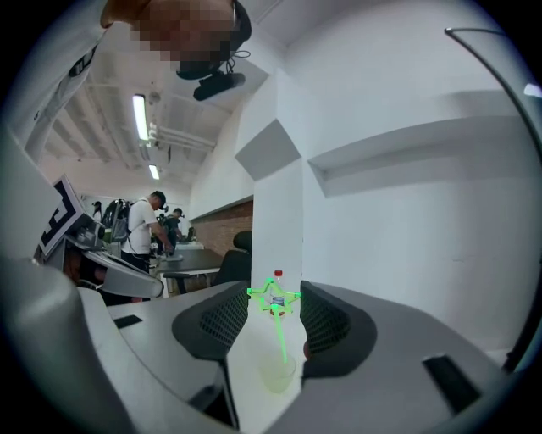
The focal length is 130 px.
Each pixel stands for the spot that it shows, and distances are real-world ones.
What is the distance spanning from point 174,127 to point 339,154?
3347mm

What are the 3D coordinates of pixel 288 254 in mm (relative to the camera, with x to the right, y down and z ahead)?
(69, 166, 538)

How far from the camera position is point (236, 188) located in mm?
1214

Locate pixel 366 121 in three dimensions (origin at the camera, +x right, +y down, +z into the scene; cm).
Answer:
(34.2, -34.6, 34.0)

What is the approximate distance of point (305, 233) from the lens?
49.7cm

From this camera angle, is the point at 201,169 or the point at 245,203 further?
the point at 201,169

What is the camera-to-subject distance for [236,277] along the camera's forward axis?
90.8 centimetres

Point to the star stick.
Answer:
[279,335]

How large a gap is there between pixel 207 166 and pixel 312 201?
9.767ft

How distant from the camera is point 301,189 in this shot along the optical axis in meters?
0.524

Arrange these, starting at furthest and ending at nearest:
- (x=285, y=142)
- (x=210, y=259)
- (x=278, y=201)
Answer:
(x=210, y=259) > (x=278, y=201) > (x=285, y=142)

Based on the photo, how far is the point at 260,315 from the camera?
0.484 m

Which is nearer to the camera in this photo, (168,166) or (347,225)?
(347,225)

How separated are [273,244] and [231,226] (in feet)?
3.547

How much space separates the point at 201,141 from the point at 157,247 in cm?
211.8

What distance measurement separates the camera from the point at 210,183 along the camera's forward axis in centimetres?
214.9

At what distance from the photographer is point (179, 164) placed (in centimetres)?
356.7

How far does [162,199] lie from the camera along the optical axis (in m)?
1.261
